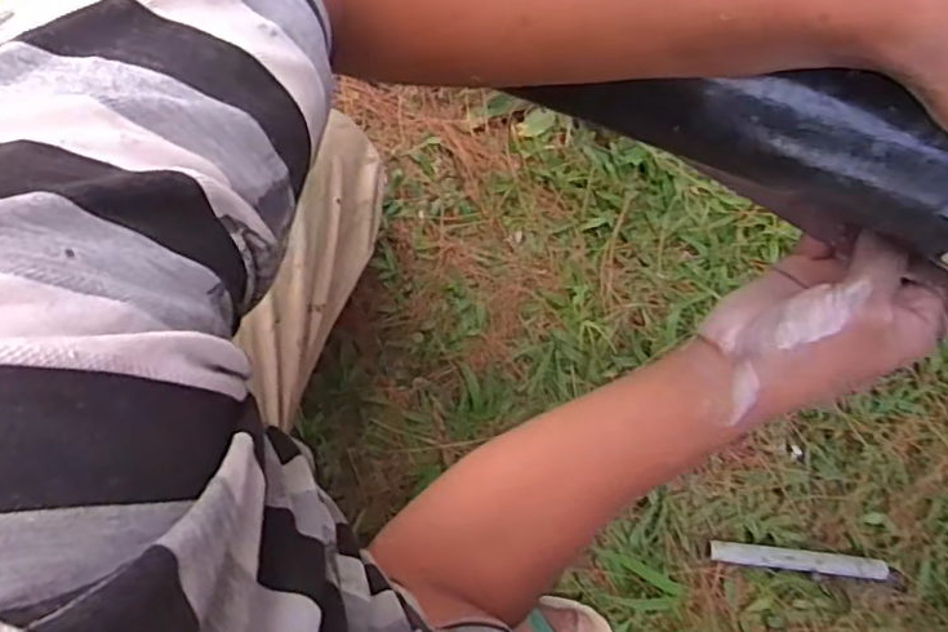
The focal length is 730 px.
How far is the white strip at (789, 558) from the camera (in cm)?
76.1
